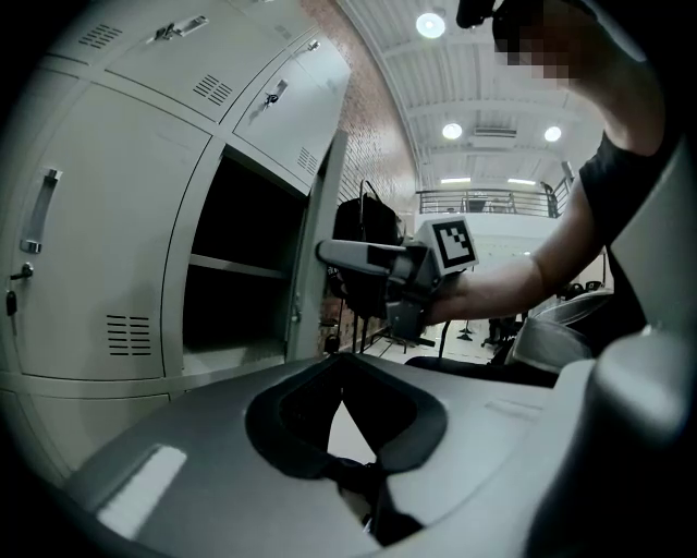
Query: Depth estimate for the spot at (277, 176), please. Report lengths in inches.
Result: Estimated at 10.3 in.
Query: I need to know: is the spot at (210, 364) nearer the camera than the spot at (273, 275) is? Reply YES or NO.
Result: YES
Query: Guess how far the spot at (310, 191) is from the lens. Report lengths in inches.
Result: It's 11.9 in away.
